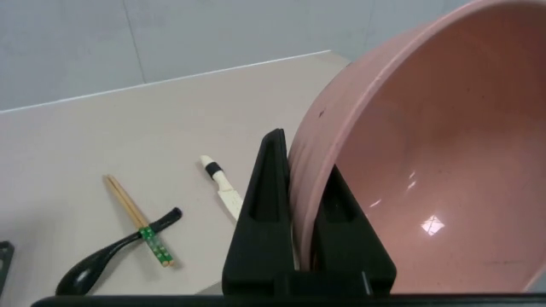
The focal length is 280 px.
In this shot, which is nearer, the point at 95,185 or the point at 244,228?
the point at 244,228

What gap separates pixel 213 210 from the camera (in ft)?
1.441

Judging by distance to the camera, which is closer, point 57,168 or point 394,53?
point 394,53

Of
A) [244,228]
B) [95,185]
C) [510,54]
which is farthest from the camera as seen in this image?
[95,185]

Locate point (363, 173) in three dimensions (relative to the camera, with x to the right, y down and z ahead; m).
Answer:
(0.050, 0.009, 0.150)

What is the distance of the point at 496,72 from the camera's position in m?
0.120

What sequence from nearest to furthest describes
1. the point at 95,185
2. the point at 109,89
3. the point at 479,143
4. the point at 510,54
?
the point at 510,54 → the point at 479,143 → the point at 95,185 → the point at 109,89

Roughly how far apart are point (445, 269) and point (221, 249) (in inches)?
11.65

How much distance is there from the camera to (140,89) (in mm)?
735

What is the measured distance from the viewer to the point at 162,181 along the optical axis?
19.34 inches

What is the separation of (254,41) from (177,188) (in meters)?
0.570

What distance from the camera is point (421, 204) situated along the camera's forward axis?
0.512 feet

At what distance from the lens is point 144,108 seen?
2.267 ft

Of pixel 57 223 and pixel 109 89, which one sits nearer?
pixel 57 223

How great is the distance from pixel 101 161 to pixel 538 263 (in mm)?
610

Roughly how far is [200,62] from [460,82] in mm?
778

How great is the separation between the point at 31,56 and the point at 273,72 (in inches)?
23.60

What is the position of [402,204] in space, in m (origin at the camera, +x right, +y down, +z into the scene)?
(0.074, 0.027, 0.157)

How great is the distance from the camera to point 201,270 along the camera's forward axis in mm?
358

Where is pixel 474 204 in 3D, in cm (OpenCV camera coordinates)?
(11.0, 2.6, 14.9)

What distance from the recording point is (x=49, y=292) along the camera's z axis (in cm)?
33.1

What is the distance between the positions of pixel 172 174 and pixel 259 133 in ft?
0.680

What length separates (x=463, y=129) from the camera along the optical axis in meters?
0.145
